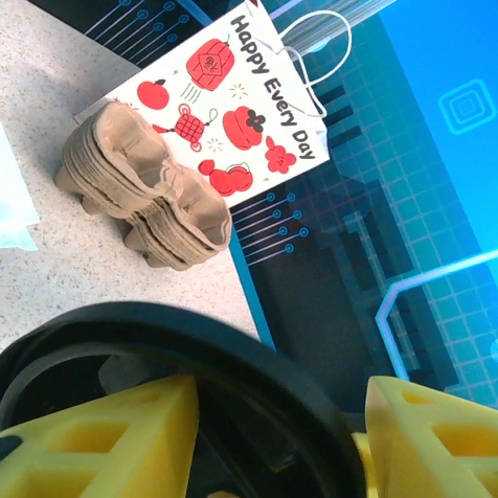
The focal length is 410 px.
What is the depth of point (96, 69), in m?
0.610
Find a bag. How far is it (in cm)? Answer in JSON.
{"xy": [226, 97], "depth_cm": 50.1}
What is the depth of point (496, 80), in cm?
66.3
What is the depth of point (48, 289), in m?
0.401
